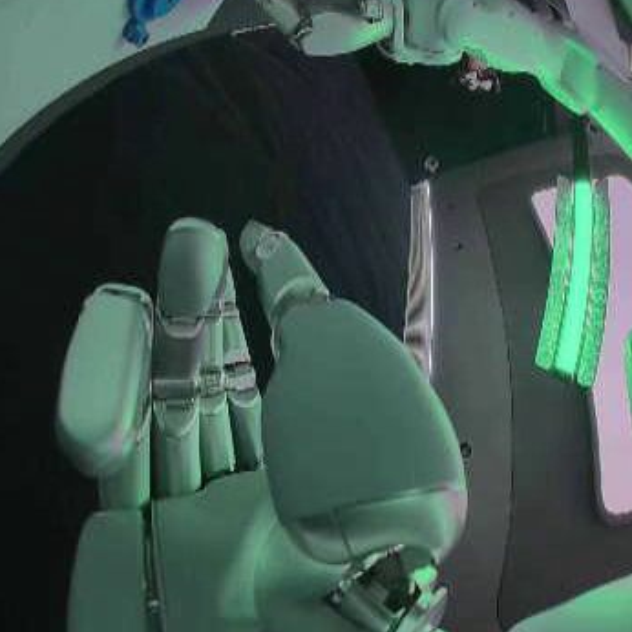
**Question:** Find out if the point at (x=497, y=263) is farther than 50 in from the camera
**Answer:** yes

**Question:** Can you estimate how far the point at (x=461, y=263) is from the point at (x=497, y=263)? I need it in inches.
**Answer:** about 12.0 in

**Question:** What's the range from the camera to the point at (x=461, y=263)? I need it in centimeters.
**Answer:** about 185.7 cm

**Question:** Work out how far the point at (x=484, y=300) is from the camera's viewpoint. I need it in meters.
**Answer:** about 1.610 m

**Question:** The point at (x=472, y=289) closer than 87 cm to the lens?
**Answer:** no

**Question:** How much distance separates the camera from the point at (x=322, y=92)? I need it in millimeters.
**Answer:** about 1152 mm

